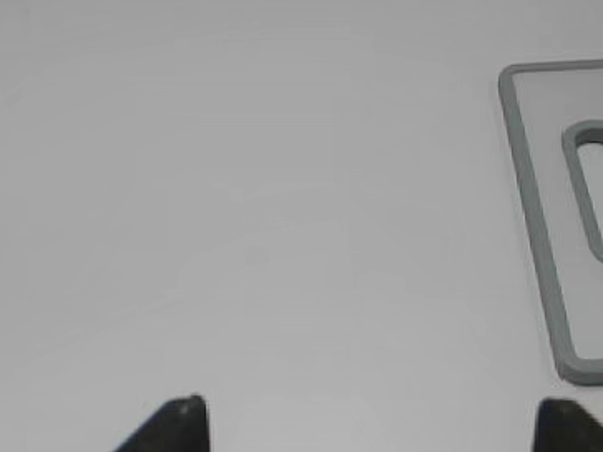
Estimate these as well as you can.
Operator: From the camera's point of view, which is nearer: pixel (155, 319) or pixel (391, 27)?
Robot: pixel (155, 319)
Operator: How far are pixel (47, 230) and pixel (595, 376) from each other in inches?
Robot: about 11.8 inches
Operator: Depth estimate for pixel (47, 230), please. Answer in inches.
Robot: about 18.3 inches
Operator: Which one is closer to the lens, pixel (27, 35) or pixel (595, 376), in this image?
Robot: pixel (595, 376)
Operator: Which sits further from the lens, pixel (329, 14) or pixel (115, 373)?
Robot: pixel (329, 14)
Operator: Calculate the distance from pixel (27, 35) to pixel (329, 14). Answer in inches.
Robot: about 8.3 inches
